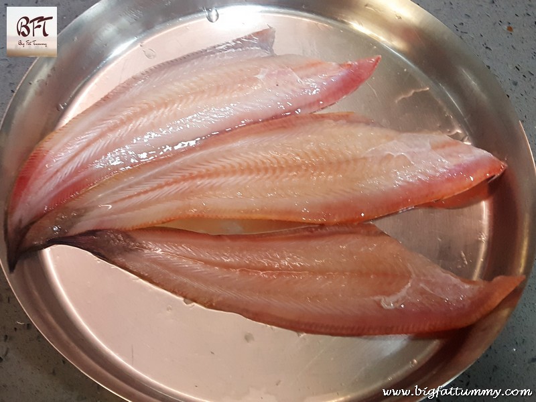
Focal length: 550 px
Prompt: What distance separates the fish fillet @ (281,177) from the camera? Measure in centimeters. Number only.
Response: 25.2

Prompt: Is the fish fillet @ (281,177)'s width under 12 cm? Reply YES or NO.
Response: YES

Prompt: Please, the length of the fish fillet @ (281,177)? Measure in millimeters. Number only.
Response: 220

